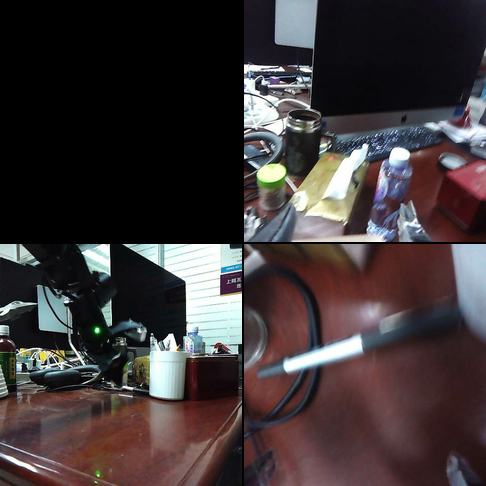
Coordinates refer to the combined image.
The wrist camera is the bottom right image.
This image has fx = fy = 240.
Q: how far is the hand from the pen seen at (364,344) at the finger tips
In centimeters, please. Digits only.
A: 7.2
